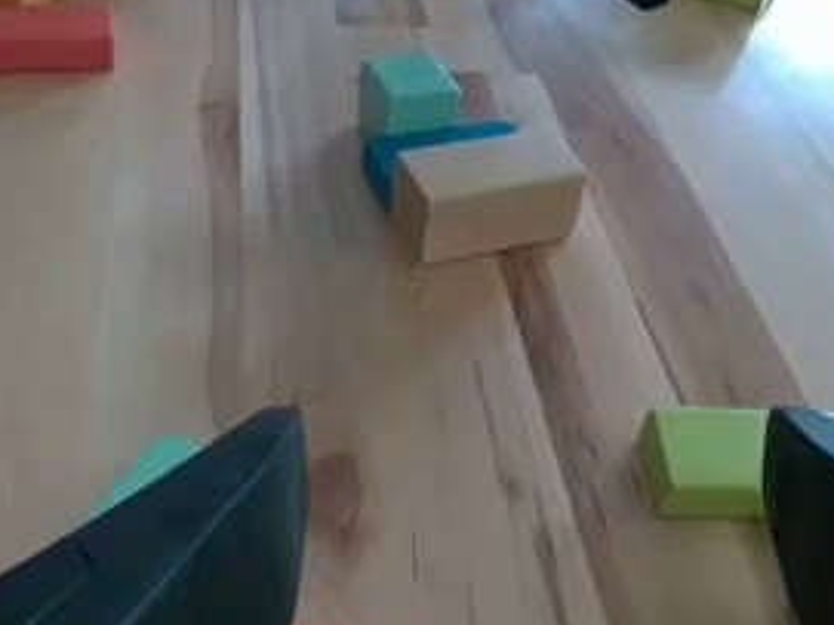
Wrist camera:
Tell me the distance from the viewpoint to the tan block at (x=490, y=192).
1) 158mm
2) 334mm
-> 2
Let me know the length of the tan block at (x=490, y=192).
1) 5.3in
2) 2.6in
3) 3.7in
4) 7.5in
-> 2
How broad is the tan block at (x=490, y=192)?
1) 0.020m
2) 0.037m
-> 2
